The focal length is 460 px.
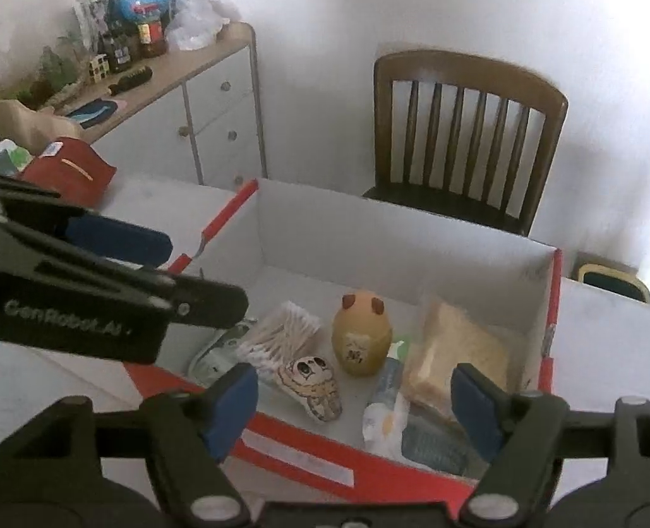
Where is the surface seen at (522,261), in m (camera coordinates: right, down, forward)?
(0.159, -0.002, 0.355)

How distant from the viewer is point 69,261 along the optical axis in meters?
0.123

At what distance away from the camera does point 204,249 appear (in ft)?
1.212

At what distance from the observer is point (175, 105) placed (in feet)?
2.968

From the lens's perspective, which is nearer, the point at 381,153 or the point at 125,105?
the point at 125,105

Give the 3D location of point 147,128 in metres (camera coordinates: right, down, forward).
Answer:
(-0.348, -0.262, 0.844)

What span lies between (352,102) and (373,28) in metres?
0.208

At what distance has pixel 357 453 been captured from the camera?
228 mm

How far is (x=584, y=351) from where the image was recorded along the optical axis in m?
0.386

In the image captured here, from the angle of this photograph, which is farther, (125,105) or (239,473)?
(125,105)

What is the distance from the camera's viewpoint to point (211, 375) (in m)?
0.362

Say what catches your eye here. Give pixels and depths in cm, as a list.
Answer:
- red bag (67,169): 55.6 cm
- drawer cabinet (177,109): 91.7 cm
- tube (386,396): 29.8 cm
- small cartoon pouch (313,384): 34.4 cm
- orange bear-shaped toy (364,336): 34.5 cm
- wooden chair (465,134): 106.6 cm

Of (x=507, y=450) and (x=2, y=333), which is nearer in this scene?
(x=507, y=450)

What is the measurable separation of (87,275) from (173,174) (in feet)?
2.969

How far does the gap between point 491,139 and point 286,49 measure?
22.02 inches

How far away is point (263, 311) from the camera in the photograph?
443mm

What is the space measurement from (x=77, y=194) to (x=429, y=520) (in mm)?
618

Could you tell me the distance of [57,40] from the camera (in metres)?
0.808
